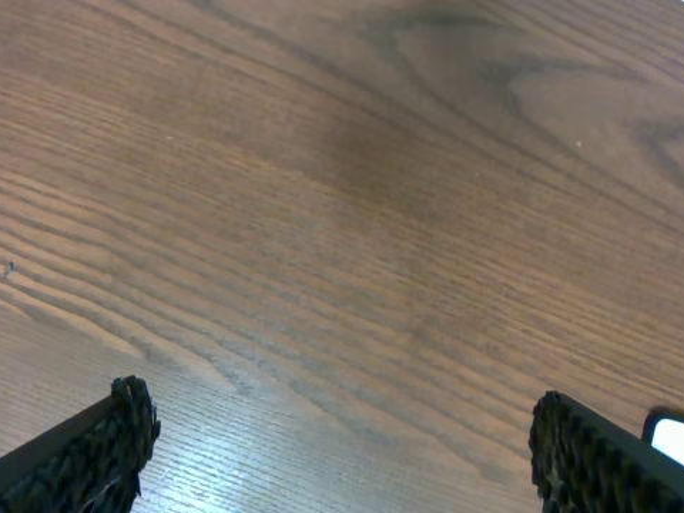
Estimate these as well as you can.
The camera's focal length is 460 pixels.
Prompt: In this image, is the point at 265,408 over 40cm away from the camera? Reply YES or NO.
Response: NO

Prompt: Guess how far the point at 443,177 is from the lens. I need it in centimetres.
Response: 30.2

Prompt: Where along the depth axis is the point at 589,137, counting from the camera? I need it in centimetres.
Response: 30.8

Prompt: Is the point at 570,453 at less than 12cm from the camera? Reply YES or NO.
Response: YES

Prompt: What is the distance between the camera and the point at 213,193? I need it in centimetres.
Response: 29.4

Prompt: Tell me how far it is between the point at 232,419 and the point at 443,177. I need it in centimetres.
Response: 20.2

